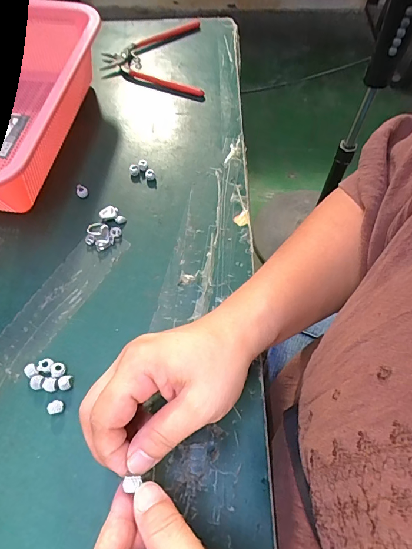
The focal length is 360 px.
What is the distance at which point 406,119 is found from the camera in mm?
304

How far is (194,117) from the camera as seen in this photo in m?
0.42

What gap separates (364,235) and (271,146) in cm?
122.7

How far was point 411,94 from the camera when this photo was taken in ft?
4.98

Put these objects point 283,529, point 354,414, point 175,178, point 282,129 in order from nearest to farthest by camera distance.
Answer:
point 354,414 < point 283,529 < point 175,178 < point 282,129

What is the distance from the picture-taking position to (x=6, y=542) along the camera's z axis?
0.23 metres

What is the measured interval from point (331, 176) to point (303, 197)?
32.9 cm

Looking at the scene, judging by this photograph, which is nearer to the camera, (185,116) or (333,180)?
(185,116)

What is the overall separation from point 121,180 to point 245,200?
5.08 inches

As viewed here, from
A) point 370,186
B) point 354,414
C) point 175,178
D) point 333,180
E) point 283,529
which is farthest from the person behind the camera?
point 333,180

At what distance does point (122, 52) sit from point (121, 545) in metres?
0.50

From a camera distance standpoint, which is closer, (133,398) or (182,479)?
(133,398)

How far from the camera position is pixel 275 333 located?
0.24 metres

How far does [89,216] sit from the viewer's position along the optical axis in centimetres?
35.1

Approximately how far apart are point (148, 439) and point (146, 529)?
41 mm

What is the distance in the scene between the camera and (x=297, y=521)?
236mm

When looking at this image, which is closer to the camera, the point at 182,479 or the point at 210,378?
the point at 210,378

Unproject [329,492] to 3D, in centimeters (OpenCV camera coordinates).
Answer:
(6.4, 11.4, 18.8)

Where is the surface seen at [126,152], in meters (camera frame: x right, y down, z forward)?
(-0.086, -0.132, 0.391)

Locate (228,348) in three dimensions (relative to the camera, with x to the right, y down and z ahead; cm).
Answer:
(1.3, 4.4, 21.4)

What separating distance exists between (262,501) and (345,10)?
2067 millimetres

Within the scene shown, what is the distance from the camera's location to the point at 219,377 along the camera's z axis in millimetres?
204

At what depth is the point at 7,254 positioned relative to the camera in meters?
0.34
